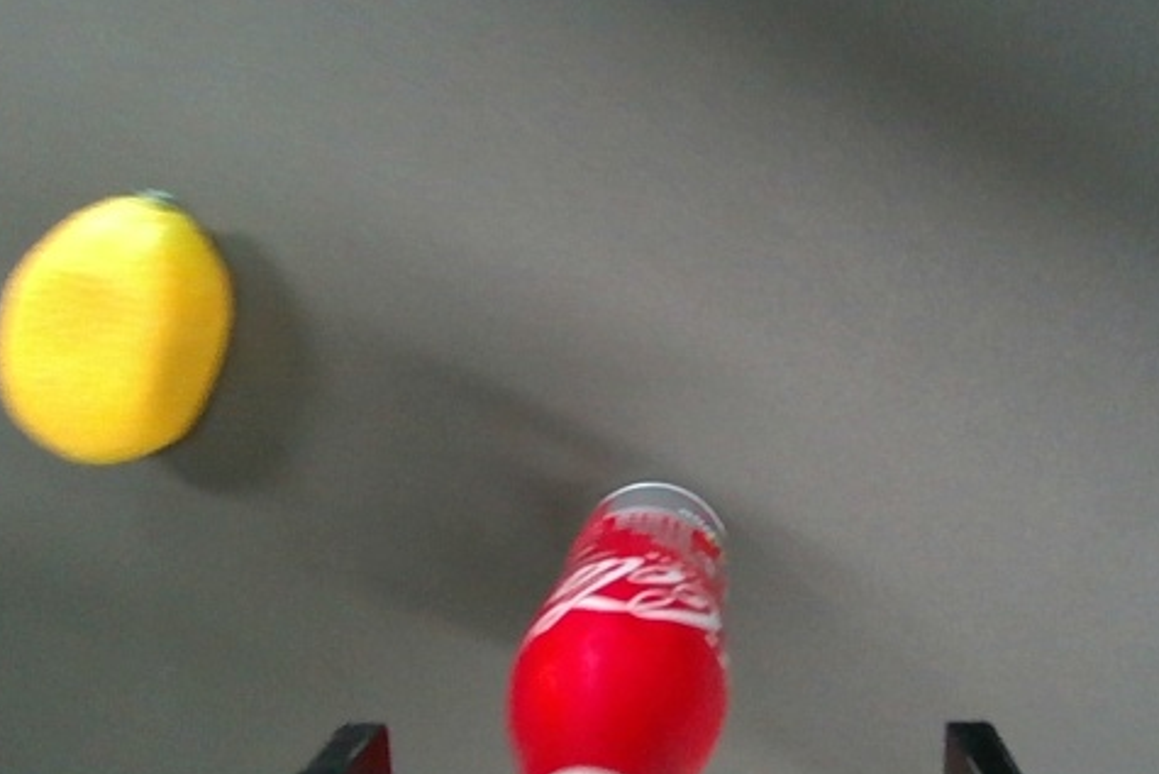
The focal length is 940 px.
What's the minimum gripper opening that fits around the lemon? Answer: 7.5 cm
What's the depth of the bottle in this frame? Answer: 17.2 cm
